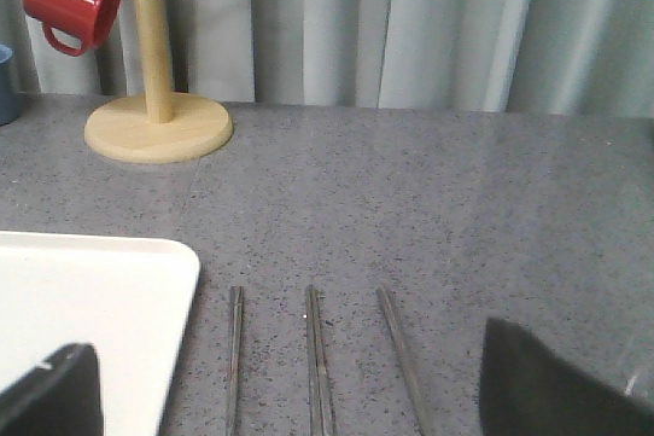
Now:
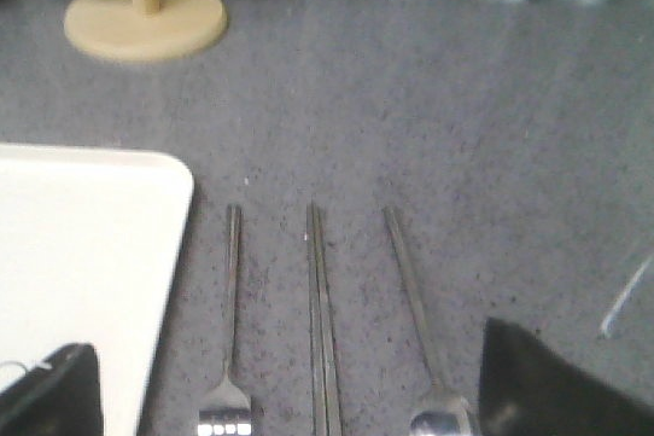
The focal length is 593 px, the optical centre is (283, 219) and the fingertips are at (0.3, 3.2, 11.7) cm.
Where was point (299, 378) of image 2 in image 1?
out of view
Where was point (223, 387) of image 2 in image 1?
out of view
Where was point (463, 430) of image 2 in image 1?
out of view
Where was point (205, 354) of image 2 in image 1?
[209, 424]
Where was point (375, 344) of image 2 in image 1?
[373, 416]
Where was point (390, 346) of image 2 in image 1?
[386, 417]
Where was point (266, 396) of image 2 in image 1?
out of view
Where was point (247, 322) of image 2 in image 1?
[249, 394]
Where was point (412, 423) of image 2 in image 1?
out of view
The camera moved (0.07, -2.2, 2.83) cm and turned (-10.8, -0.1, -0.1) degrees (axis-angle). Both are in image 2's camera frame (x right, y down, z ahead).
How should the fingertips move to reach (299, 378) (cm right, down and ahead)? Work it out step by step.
Same point in image 1: out of view, so can't triangulate
Depth by eye ~ 30.7 cm
Right of the camera = (x - centre x) * depth / focal length = (299 - 283) * 30.7 / 593 = 0.8 cm
Down from the camera = (y - centre y) * depth / focal length = (378 - 219) * 30.7 / 593 = 8.2 cm
From the fingertips = (right, down, depth) - fingertips = (0.8, 8.2, 30.7) - (0.3, 3.2, 11.7) = (0.5, 5.0, 19.0) cm
Between the fingers? no
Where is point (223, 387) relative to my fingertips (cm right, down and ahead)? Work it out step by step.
Same point in image 1: out of view, so can't triangulate
Depth by eye ~ 29.1 cm
Right of the camera = (x - centre x) * depth / focal length = (223 - 283) * 29.1 / 593 = -2.9 cm
Down from the camera = (y - centre y) * depth / focal length = (387 - 219) * 29.1 / 593 = 8.2 cm
From the fingertips = (right, down, depth) - fingertips = (-2.9, 8.2, 29.1) - (0.3, 3.2, 11.7) = (-3.2, 5.0, 17.4) cm
Between the fingers? no
